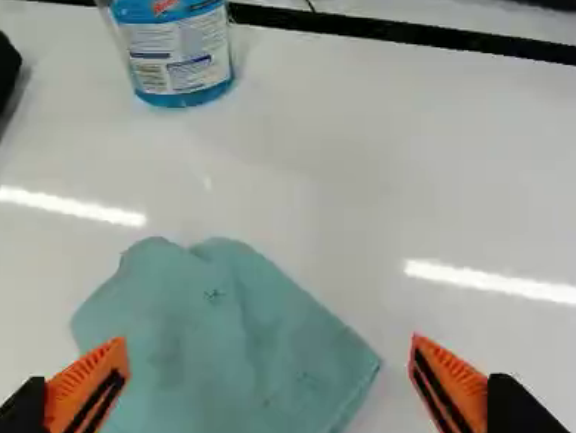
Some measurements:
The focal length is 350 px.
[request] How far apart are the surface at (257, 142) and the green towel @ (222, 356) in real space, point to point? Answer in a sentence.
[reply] A straight line from the surface at (257, 142) to the green towel @ (222, 356) would be 8.8 inches long.
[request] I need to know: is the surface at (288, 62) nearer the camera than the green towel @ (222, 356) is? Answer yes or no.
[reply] No.
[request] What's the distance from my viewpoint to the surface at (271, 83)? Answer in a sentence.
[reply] The camera sees the surface at (271, 83) at a depth of 16.4 inches.
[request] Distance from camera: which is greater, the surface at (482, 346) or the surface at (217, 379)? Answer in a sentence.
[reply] Of the surface at (482, 346) and the surface at (217, 379), the more distant from the viewpoint is the surface at (482, 346).
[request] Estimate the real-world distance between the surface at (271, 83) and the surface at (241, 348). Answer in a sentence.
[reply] The surface at (271, 83) and the surface at (241, 348) sit about 11.6 inches from each other.
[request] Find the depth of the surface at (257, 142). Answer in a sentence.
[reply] Measured from the camera, the surface at (257, 142) is 14.9 inches away.
